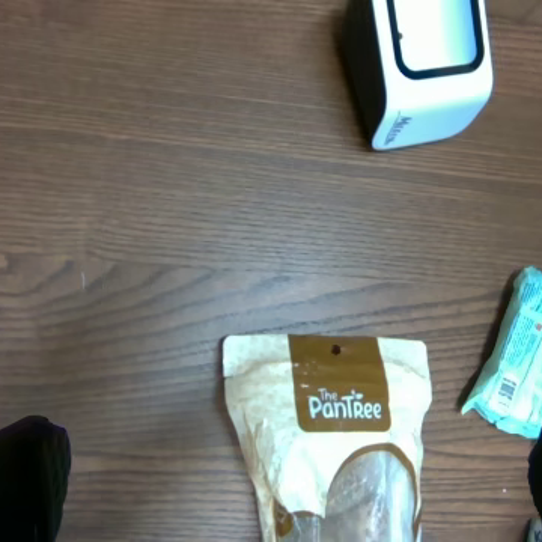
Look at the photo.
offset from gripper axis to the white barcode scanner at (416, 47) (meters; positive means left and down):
-0.081, -0.064
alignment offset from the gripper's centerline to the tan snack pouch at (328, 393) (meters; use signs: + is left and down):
-0.022, 0.137
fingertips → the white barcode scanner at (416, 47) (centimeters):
30.9
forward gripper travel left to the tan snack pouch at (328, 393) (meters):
0.179
